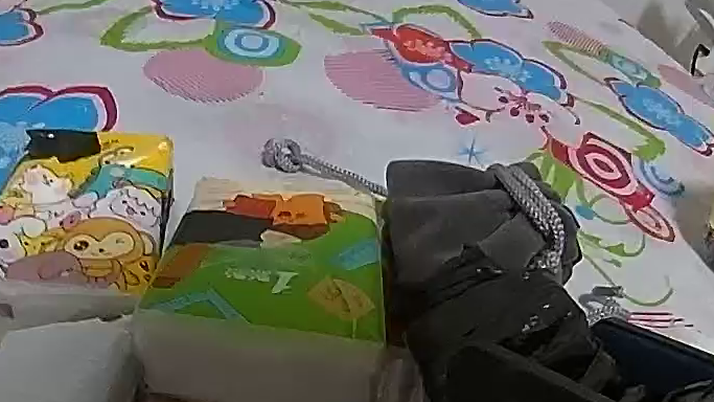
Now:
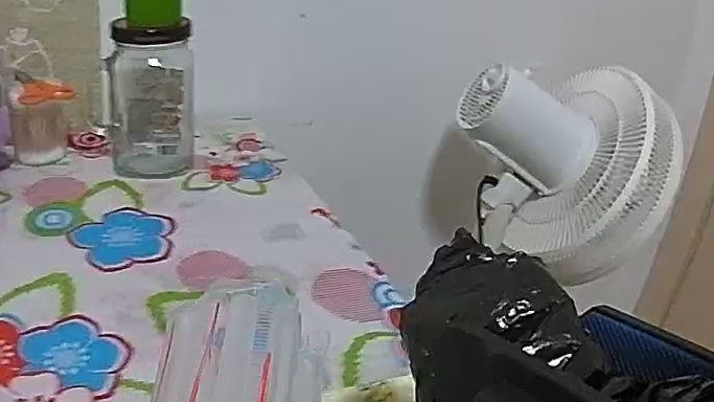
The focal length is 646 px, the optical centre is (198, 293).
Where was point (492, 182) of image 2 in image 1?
[704, 51]
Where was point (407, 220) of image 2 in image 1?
hidden
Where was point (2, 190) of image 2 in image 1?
out of view
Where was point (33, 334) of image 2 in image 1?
[458, 44]
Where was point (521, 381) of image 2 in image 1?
on the gripper
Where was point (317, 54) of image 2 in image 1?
out of view
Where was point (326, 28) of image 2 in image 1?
out of view
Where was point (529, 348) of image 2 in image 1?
on the gripper
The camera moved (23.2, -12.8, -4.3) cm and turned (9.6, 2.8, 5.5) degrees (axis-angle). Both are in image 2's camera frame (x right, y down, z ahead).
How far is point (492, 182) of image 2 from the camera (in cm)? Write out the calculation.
Same point in image 1: (704, 51)
Lens distortion: too large to triangulate
Depth ≈ 70.9 cm
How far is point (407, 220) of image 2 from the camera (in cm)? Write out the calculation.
Same point in image 1: hidden, so can't triangulate
Depth ≈ 89.3 cm
